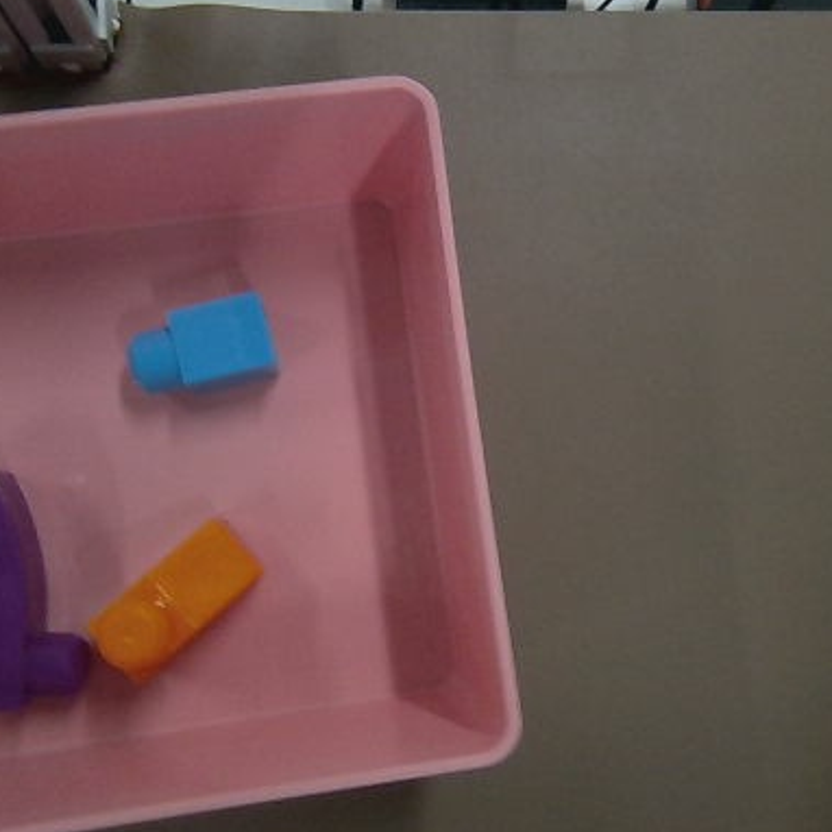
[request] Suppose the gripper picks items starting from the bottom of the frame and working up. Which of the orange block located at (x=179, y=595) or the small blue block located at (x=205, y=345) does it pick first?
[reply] the orange block
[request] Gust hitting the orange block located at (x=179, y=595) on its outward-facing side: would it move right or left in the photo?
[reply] right
